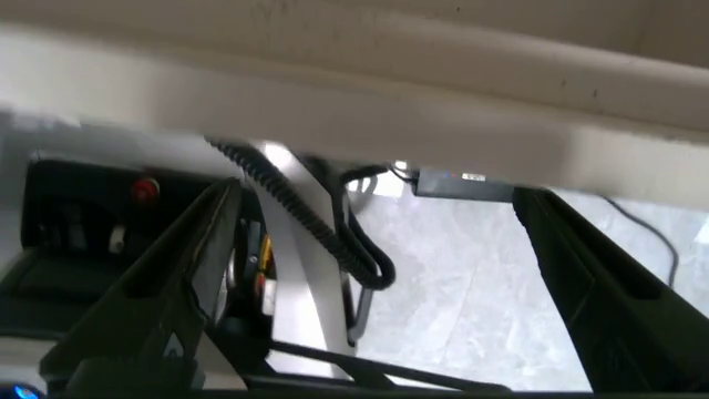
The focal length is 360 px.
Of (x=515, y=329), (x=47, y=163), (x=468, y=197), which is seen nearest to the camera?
(x=47, y=163)

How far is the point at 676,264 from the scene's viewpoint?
0.802 metres

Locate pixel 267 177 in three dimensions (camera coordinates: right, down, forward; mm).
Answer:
(-94, -23, 406)

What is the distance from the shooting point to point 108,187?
1.430ft

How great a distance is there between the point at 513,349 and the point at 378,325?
0.368 meters

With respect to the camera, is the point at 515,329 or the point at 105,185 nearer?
the point at 105,185

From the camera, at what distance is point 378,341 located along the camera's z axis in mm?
937

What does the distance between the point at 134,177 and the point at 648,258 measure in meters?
0.993

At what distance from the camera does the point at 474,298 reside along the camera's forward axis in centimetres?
86.8

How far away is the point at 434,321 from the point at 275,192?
2.140ft

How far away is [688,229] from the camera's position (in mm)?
766

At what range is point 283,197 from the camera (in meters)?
0.416

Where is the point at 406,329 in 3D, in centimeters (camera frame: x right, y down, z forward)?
(13.6, 33.2, 91.5)

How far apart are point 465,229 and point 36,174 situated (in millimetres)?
723

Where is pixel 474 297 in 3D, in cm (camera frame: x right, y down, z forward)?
(29.4, 23.8, 86.7)

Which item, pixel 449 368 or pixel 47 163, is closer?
pixel 47 163

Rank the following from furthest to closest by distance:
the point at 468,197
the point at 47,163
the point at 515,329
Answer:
1. the point at 515,329
2. the point at 468,197
3. the point at 47,163

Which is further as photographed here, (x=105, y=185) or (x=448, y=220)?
(x=448, y=220)

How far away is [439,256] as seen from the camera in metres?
0.817

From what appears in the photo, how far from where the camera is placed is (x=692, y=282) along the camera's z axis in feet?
2.670

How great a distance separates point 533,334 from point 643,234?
0.347 meters

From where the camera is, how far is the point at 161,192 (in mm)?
439

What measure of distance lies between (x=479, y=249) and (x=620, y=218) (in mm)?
293
